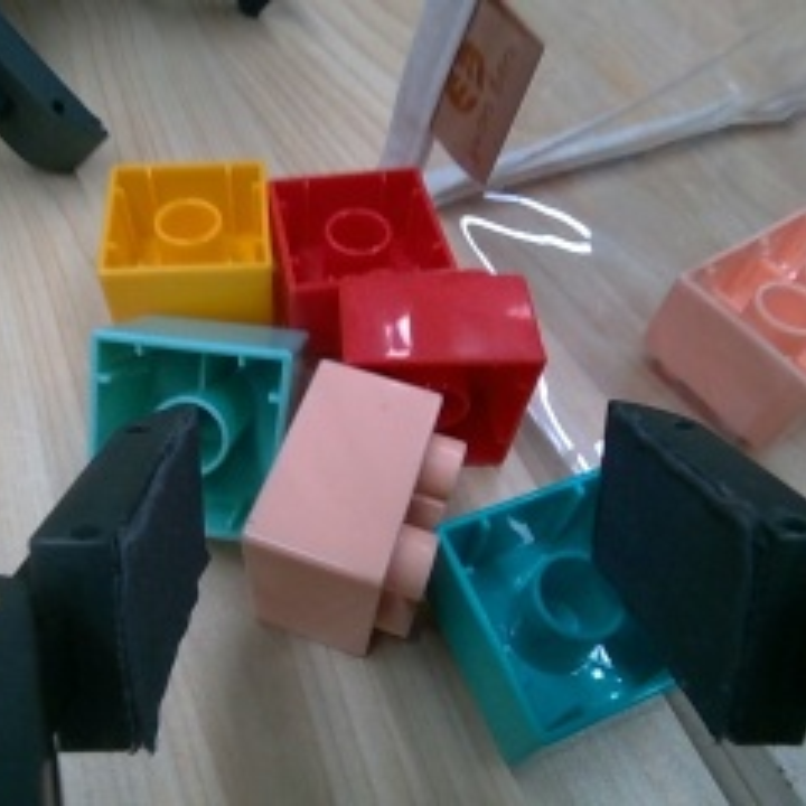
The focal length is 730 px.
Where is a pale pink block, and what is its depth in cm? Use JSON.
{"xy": [340, 545], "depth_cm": 9.3}
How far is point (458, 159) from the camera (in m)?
0.148
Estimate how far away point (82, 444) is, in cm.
13.7
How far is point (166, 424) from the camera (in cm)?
8.4
